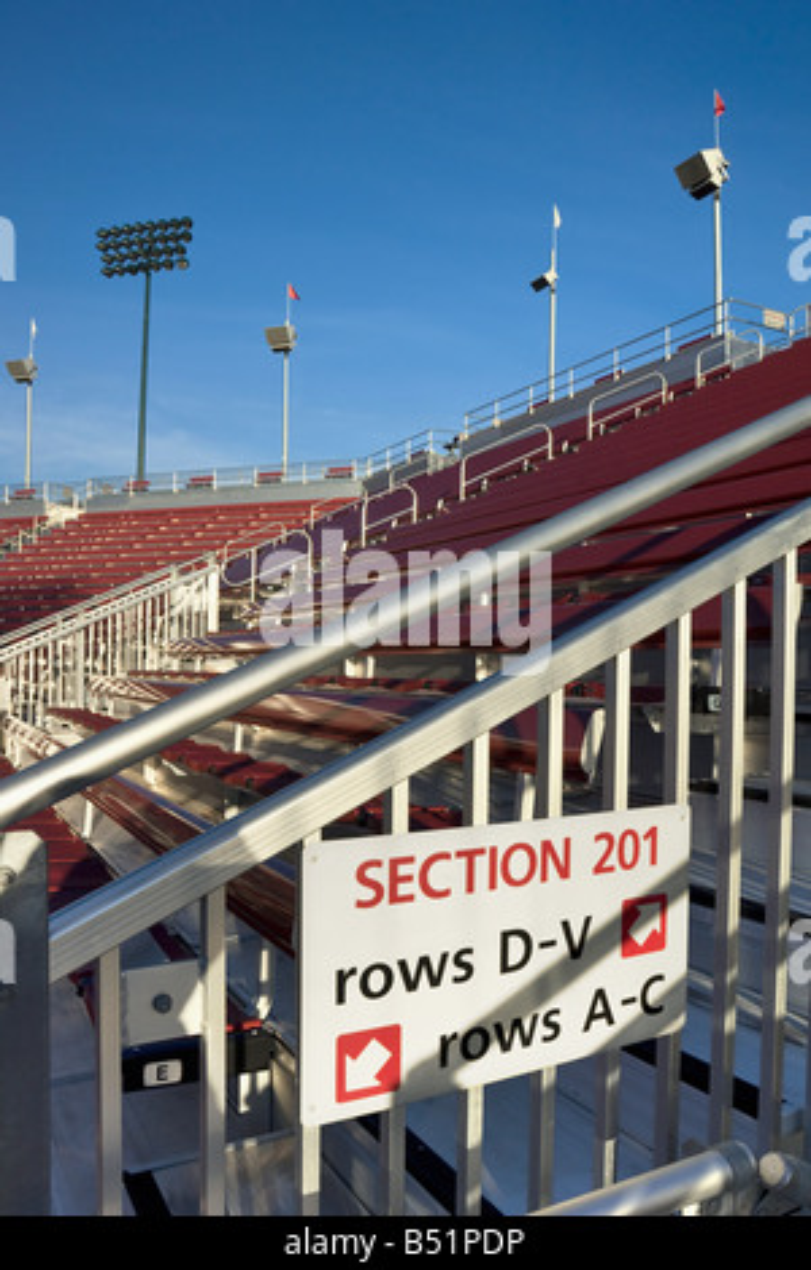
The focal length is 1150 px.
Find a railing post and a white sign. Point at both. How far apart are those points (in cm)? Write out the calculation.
Railing post: pixel (777, 849), depth ≈ 176.8 cm
White sign: pixel (485, 952), depth ≈ 147.3 cm
Offset across the image ≈ 47.5 cm
Depth offset = 176.8 − 147.3 = 29.5 cm
Straight-line distance = √(offset across the image² + depth offset²) = √(47.5² + 29.5²) = 55.9 cm
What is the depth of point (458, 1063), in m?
1.48
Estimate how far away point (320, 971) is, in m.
1.39
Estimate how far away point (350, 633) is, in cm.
149.7
